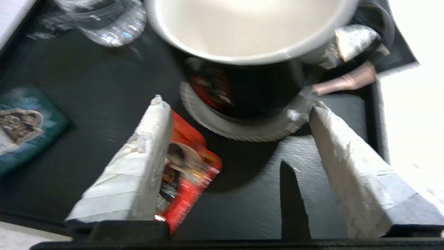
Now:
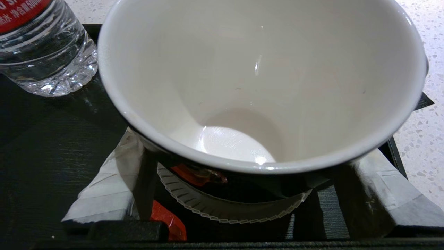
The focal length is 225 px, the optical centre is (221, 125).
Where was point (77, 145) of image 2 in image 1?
[128, 83]
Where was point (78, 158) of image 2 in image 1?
[129, 92]
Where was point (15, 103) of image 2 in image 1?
[83, 51]
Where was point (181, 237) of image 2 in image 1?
[202, 147]
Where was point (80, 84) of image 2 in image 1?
[132, 37]
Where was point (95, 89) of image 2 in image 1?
[142, 41]
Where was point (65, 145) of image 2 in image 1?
[119, 82]
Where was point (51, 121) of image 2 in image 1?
[109, 65]
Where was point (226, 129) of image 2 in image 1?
hidden
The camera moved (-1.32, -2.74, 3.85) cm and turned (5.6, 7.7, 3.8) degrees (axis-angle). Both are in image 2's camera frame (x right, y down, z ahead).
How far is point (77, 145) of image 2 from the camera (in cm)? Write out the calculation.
In image 1: (128, 83)
Lens distortion: small
Without the rotation = (128, 83) rotated by (-5.6, -7.7, -3.8) degrees = (90, 111)
Shift in y = 111 − 145 = -34 px
Pixels from centre = 111 − 125 = -14 px
Depth = (focal length × move down − pixels from centre × move ahead) / shift = (225 × (-2.74) − (-14) × 3.85) / (-34) = (-616.5 − (-53.9)) / (-34) = -562.6 / (-34) = 16.5 cm
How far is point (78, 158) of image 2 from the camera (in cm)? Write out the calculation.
In image 1: (129, 92)
Lens distortion: small
Without the rotation = (129, 92) rotated by (-5.6, -7.7, -3.8) degrees = (91, 120)
Shift in y = 120 − 158 = -38 px
Pixels from centre = 120 − 125 = -5 px
Depth = (focal length × move down − pixels from centre × move ahead) / shift = (225 × (-2.74) − (-5) × 3.85) / (-38) = (-616.5 − (-19.25)) / (-38) = -597.25 / (-38) = 15.7 cm
